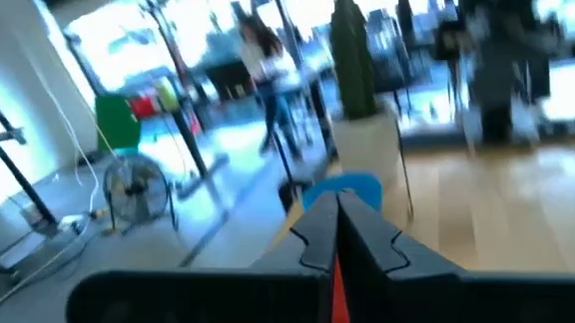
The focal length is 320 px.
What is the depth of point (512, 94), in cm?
62.0
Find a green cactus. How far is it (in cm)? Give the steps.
Location: (347, 37)
Opposite edges: (333, 54), (367, 48)
Apparent size = sqrt((367 - 333)**2 + (54 - 48)**2) = 35 px
Real size ~ 6.2 cm
Distance = focal length * real size / apparent size = 320 * 6.2 / 35 = 56.7 cm
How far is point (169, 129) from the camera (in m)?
3.719
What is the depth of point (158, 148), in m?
3.735
